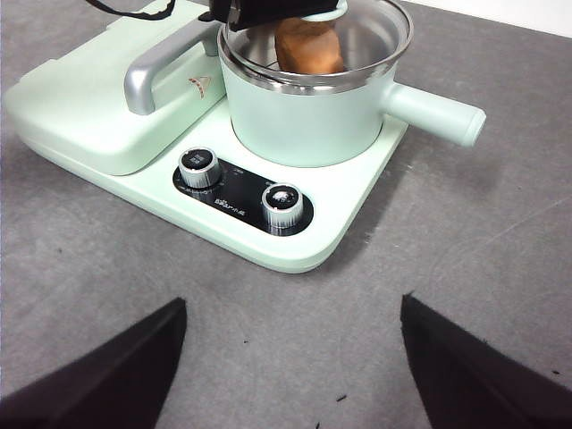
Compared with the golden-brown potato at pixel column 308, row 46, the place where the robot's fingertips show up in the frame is lower.
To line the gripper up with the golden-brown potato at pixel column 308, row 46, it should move 0.013 m right and 0.080 m up.
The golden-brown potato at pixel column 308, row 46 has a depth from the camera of 0.344 m.
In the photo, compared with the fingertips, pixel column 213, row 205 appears higher.
